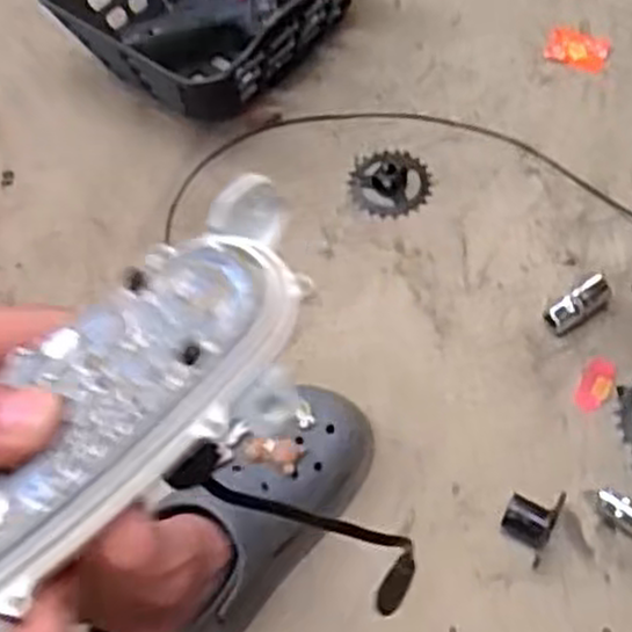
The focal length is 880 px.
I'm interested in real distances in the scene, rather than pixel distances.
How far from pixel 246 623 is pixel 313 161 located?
46.0 centimetres

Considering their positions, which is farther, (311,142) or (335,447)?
(311,142)

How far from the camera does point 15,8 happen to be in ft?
3.601

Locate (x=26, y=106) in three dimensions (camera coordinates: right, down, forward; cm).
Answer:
(-33.8, -24.7, 103.1)

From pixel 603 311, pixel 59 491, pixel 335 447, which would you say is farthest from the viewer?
pixel 603 311

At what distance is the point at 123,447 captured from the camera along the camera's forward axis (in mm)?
208

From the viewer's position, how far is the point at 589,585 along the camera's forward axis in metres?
0.698

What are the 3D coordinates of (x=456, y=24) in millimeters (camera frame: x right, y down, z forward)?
(171, -355, 1025)

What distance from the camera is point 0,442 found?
207 mm

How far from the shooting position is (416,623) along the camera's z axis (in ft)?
2.286

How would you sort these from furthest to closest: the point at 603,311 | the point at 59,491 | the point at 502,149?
the point at 502,149, the point at 603,311, the point at 59,491

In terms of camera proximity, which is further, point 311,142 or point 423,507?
point 311,142

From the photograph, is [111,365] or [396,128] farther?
[396,128]

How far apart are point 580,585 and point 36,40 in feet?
2.829

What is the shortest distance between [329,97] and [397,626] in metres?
0.552

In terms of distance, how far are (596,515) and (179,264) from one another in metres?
0.583

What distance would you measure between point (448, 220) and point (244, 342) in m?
0.693

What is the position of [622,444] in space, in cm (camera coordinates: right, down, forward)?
(26.0, 10.8, 74.9)

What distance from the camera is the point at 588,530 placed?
71.6cm

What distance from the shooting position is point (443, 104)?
942 mm

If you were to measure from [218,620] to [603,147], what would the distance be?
1.922 ft

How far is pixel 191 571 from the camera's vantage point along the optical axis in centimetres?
63.2

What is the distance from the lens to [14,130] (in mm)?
1014
